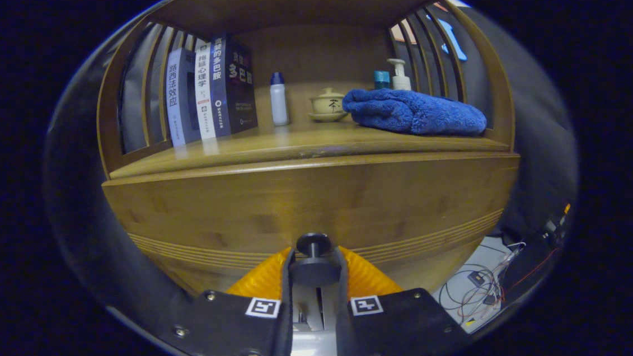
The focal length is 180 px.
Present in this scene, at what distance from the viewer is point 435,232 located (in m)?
0.159

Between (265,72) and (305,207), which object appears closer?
(305,207)

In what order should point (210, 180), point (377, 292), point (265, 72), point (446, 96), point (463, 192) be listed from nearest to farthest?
point (377, 292), point (210, 180), point (463, 192), point (446, 96), point (265, 72)

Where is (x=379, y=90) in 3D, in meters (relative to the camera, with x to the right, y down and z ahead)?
(0.079, -0.127, 0.197)

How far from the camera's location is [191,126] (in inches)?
11.06

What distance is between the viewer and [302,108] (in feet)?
1.426

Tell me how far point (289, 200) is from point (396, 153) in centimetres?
9.2

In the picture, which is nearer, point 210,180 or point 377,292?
point 377,292

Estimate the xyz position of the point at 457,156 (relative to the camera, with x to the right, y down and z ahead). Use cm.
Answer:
(12.7, -2.4, 12.9)

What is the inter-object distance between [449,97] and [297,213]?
341mm

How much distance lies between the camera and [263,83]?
399 mm

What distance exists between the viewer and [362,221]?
0.140 m

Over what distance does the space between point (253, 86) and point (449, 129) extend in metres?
0.446

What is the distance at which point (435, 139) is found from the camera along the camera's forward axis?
14.3 centimetres

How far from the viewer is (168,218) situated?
13.0 cm

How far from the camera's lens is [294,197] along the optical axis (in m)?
0.129

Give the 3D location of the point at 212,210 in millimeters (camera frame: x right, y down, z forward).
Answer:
(-84, 29, 128)

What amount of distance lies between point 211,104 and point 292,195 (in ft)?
0.935

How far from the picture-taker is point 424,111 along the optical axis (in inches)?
5.54

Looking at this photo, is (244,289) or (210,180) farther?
(210,180)

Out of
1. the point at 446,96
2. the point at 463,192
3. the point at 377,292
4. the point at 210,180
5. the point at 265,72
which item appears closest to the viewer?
the point at 377,292

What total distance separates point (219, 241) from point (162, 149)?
9.92 inches

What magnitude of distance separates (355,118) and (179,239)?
288mm
